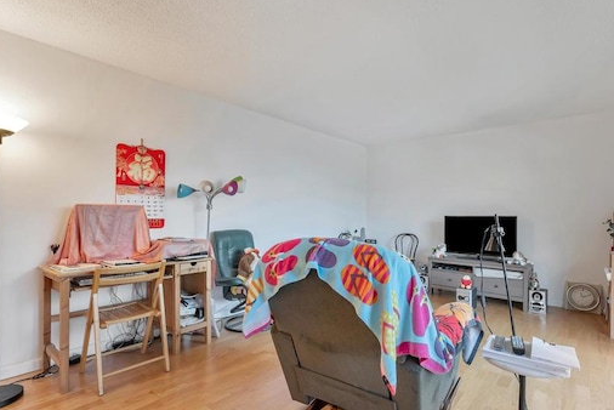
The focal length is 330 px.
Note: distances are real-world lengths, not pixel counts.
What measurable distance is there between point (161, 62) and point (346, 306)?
2.61 meters

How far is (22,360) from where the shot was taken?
2514 mm

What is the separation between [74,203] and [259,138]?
2083mm

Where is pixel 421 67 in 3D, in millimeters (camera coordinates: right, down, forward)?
(974, -1157, 2736)

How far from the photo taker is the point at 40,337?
8.52 ft

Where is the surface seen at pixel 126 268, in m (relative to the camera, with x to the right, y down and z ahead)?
(-1.27, 0.46, 2.38)

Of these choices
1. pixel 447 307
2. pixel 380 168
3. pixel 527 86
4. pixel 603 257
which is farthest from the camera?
pixel 380 168

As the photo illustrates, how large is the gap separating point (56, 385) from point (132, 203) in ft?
4.87

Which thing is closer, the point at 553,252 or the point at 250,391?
the point at 250,391

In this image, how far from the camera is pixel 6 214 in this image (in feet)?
8.16

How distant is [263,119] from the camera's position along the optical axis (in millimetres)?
4238

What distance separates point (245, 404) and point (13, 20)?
2.96 metres

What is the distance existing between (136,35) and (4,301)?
2.14 m

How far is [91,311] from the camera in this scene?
230 centimetres

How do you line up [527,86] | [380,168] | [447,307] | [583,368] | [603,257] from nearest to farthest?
[447,307], [583,368], [527,86], [603,257], [380,168]

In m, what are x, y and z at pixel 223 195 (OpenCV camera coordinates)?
(-0.94, -0.10, 3.79)

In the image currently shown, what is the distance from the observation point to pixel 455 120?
425 cm

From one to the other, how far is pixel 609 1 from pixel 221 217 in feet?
11.8

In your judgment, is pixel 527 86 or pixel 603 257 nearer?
pixel 527 86

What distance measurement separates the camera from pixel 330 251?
1353 millimetres

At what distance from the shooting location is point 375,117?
4197 millimetres

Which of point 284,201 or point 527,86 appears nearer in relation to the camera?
point 527,86

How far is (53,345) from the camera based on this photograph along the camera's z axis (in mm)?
2601
